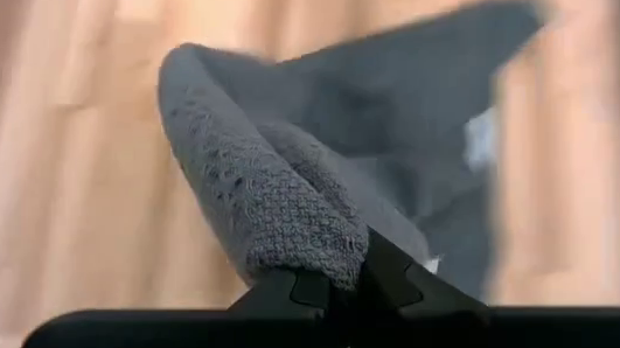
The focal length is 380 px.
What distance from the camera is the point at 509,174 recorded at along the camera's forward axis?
1.334 feet

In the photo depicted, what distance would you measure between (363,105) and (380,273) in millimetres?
333

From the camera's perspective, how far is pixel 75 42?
375mm

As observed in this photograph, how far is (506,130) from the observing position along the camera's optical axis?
0.42 m

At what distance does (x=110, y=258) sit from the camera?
344 mm

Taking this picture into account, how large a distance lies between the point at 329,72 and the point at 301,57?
0.03m

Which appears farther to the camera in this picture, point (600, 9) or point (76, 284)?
point (600, 9)

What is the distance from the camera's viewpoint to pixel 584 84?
0.44 meters

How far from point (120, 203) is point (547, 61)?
0.49 metres

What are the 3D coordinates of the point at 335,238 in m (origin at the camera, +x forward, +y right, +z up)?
(0.085, 0.006, -0.014)

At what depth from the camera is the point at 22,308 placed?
0.33m

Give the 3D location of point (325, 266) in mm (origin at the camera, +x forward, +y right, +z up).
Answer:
(72, 3, -18)

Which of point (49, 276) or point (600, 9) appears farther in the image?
point (600, 9)

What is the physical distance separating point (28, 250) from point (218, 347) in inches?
15.49

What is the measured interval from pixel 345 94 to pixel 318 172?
0.960 ft

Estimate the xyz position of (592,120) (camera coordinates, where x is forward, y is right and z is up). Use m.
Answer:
(0.432, 0.321, 0.061)

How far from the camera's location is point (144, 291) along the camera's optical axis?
1.124 ft

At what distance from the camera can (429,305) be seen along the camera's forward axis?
0.06 meters

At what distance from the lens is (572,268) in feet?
1.30

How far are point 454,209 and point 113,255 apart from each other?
0.33 m
